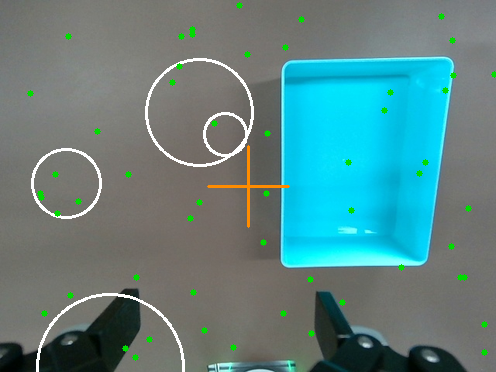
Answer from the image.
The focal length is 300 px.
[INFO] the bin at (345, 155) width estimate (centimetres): 25.5
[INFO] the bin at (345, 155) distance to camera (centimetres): 55.2
